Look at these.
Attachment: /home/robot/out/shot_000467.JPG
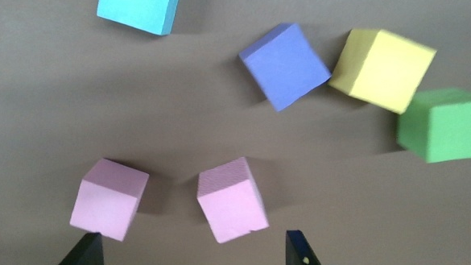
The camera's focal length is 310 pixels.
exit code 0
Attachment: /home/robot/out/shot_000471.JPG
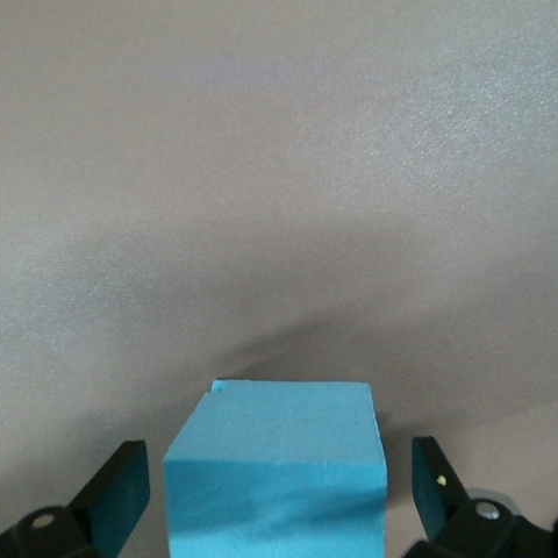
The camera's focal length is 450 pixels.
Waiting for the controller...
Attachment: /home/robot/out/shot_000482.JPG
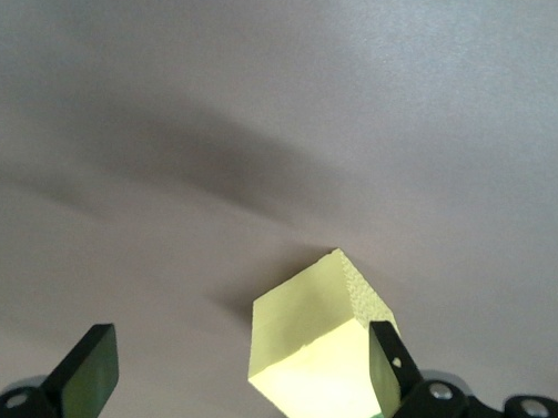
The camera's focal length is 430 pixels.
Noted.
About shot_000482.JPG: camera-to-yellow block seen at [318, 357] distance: 0.21m
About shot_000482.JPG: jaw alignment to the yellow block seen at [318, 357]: right: 0.03m, down: 0.04m
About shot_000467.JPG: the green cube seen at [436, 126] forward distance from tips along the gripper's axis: 0.15m
